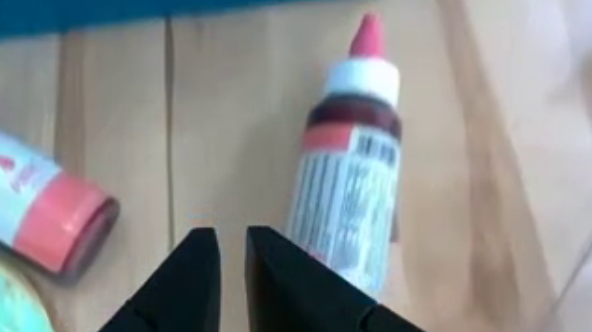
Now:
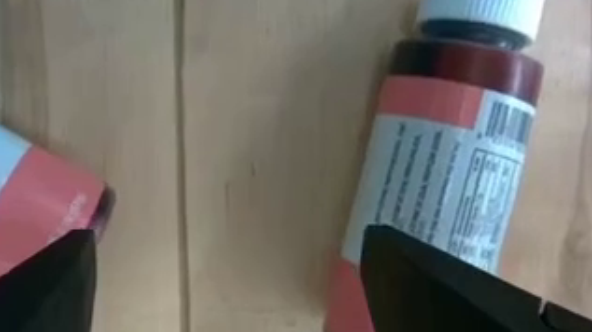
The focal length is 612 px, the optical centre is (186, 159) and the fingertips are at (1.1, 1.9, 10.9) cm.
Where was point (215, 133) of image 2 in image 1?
[194, 177]
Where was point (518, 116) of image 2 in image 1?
[379, 142]
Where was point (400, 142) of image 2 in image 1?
[307, 166]
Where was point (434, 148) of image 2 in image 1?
[325, 165]
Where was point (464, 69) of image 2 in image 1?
[343, 117]
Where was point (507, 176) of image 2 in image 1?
[377, 178]
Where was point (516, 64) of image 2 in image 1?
[379, 114]
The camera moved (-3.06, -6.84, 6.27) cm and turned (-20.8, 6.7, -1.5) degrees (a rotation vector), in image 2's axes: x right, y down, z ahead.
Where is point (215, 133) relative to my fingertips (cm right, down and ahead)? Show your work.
Match in image 1: (194, 177)
Lens distortion: small
Without the rotation = (194, 177) rotated by (20.8, -6.7, 1.5) degrees = (122, -55)
Parallax in y = -55 − 133 = -188 px
Pixels from centre = -55 − 159 = -214 px
Depth = (focal length × move down − pixels from centre × move ahead) ÷ parallax = (612 × (-6.84) − (-214) × 6.27) ÷ (-188) = (-4186.08 − (-1341.78)) ÷ (-188) = -2844.3 ÷ (-188) = 15.1 cm
Right of the camera = (x − centre x) × depth ÷ focal length = (215 − 186) × 15.1 ÷ 612 = 0.7 cm
Down from the camera = (y − centre y) × depth ÷ focal length = (133 − 159) × 15.1 ÷ 612 = -0.6 cm
Offset = (right, down, depth) − fingertips = (0.7, -0.6, 15.1) − (1.1, 1.9, 10.9) = (-0.4, -2.5, 4.2) cm
Between the fingers? no
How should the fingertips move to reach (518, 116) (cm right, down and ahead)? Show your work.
Match in image 1: (379, 142)
Lens distortion: small
Without the rotation = (379, 142) rotated by (20.8, -6.7, 1.5) degrees = (317, -84)
Parallax in x = 317 − 518 = -201 px
Pixels from centre = 317 − 186 = 131 px
Depth = (focal length × move right − pixels from centre × move ahead) ÷ parallax = (612 × (-3.06) − 131 × 6.27) ÷ (-201) = (-1872.72 − 821.37) ÷ (-201) = -2694.09 ÷ (-201) = 13.4 cm
Right of the camera = (x − centre x) × depth ÷ focal length = (518 − 186) × 13.4 ÷ 612 = 7.3 cm
Down from the camera = (y − centre y) × depth ÷ focal length = (116 − 159) × 13.4 ÷ 612 = -0.9 cm
Offset = (right, down, depth) − fingertips = (7.3, -0.9, 13.4) − (1.1, 1.9, 10.9) = (6.2, -2.8, 2.5) cm
Between the fingers? no
